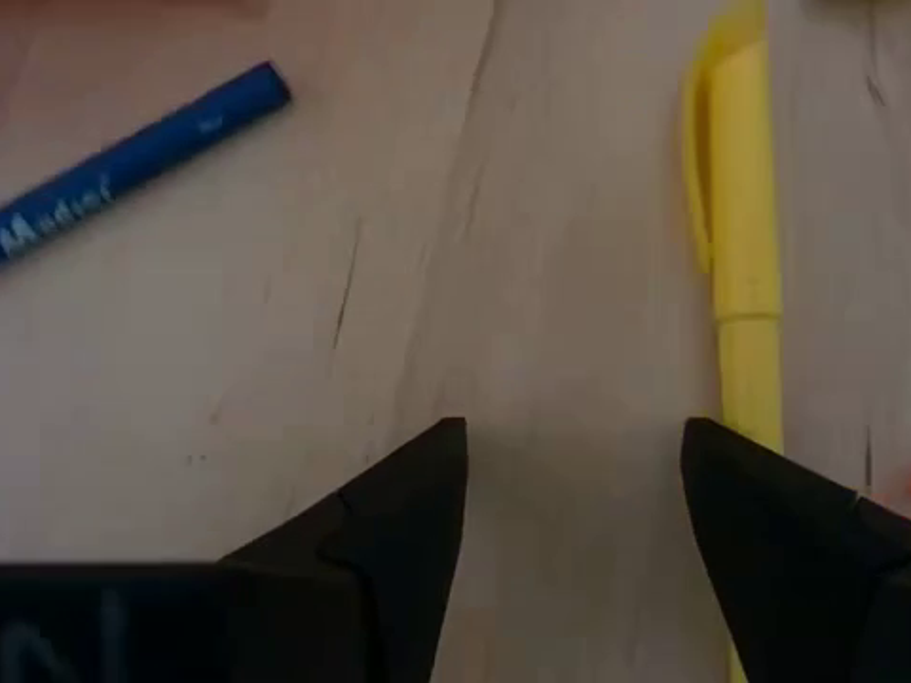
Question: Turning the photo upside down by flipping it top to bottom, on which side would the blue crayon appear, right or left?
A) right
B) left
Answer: B

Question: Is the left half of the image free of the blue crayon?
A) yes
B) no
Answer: B

